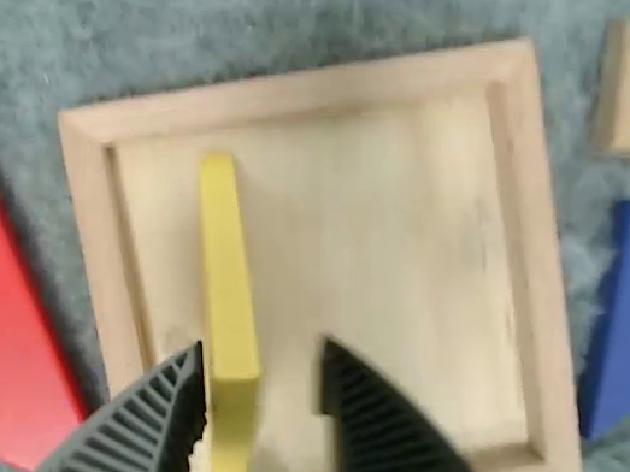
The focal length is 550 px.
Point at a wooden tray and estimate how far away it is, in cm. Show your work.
Position in the image: (302, 92)
Endpoints: (100, 339), (561, 267)
Apparent size = sqrt((561 - 100)**2 + (339 - 267)**2) = 467 px
Physical size ~ 10.4 cm
Distance from the camera = focal length * physical size / apparent size = 550 * 10.4 / 467 = 12.2 cm
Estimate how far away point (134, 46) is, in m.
0.117
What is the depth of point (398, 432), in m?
0.094
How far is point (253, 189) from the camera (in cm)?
12.3
